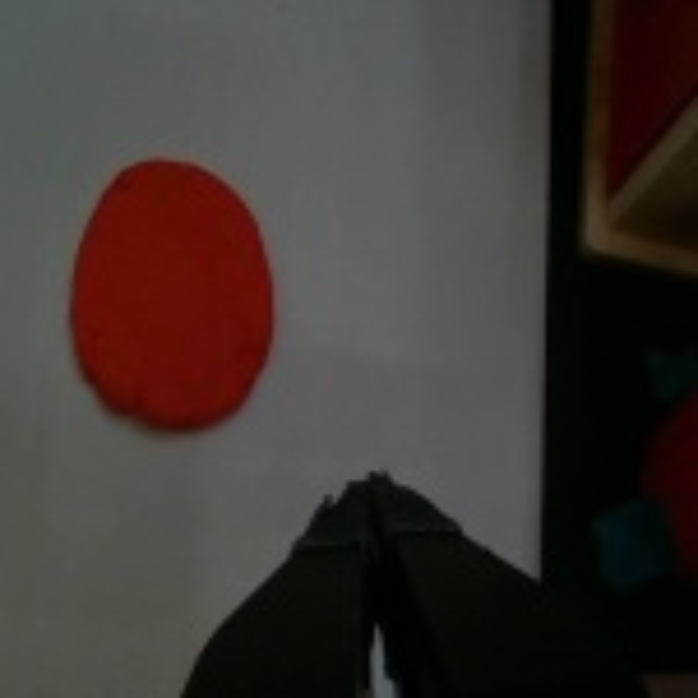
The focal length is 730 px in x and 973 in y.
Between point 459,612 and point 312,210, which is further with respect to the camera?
point 312,210

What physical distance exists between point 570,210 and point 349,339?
0.335 feet

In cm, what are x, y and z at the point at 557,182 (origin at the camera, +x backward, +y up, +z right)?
(-30.3, 5.0, 8.5)

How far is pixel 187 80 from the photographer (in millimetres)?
290

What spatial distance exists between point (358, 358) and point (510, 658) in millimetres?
196

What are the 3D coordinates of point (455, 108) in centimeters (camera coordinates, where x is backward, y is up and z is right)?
(-30.4, 7.3, 4.3)

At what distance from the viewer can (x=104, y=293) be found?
0.850 ft

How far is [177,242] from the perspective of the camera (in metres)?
0.27

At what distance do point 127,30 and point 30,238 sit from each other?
0.07 metres

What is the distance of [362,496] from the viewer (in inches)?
5.17

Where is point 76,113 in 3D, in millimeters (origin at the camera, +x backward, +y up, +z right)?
(-280, 68, -105)

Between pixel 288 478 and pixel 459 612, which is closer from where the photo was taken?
pixel 459 612

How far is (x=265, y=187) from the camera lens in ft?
0.93

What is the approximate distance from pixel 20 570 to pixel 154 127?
134 millimetres

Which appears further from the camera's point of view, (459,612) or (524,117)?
(524,117)

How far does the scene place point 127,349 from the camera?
0.839 feet

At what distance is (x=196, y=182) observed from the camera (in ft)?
0.90

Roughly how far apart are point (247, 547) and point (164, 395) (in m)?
0.05

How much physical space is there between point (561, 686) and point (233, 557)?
0.622 feet

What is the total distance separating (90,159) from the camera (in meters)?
0.28

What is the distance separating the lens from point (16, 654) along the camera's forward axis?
0.765 ft
